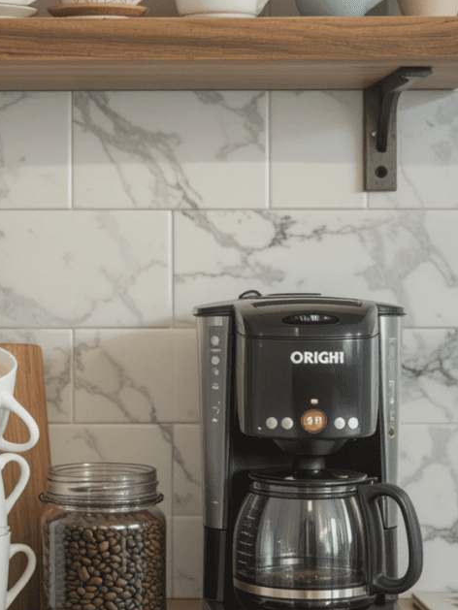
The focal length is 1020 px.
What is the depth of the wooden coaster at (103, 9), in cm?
119.8
